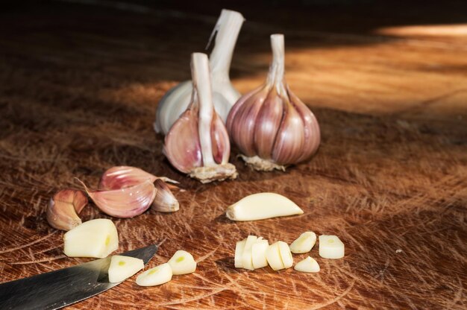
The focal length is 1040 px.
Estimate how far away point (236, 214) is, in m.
0.482
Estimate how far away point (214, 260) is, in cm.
45.1
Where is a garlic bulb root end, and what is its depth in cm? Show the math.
Position in the image: (214, 173)
Endpoints: (189, 175), (236, 171)
Span in the image = √((236 − 189)² + (175 − 171)²) = 47 px
True span ≈ 2.4 cm
Depth = focal length × true span ÷ span in the image = 1040 × 2.4 ÷ 47 = 53.1 cm
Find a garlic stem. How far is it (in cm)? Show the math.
Position in the image: (203, 105)
Endpoints: (198, 53), (207, 166)
Span in the image = √((207 − 198)² + (166 − 53)²) = 113 px
True span ≈ 5.8 cm
Depth = focal length × true span ÷ span in the image = 1040 × 5.8 ÷ 113 = 53.4 cm
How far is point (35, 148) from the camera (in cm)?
57.9
